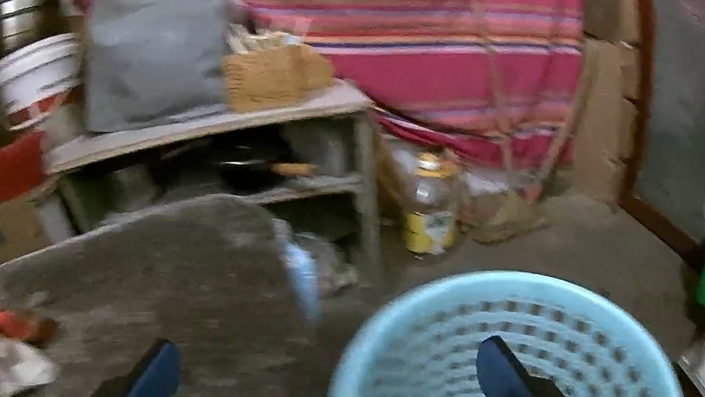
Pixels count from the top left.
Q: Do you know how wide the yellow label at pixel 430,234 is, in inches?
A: 6.1
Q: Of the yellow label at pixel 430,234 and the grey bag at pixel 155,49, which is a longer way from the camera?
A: yellow label
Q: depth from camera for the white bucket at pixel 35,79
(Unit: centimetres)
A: 72.7
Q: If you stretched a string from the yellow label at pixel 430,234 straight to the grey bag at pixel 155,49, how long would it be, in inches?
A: 35.1
